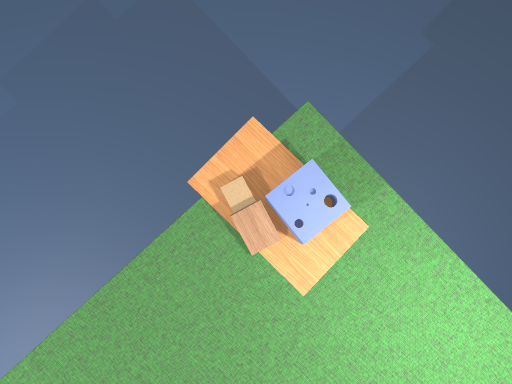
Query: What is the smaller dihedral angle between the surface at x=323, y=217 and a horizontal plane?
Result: about 0°
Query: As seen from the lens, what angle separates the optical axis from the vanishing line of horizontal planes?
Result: about 84°
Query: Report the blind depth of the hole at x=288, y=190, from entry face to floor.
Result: about 0.4 centimeters
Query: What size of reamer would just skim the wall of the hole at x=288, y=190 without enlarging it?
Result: about 2.7 centimeters
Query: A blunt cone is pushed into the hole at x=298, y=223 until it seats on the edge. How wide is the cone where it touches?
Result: about 2.1 centimeters
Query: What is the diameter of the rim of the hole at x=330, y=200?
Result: about 3.2 centimeters
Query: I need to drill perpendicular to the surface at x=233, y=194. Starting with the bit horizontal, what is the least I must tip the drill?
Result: about 90°
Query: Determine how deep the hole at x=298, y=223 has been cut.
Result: about 2.7 centimeters
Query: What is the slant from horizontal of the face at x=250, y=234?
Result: about 16°
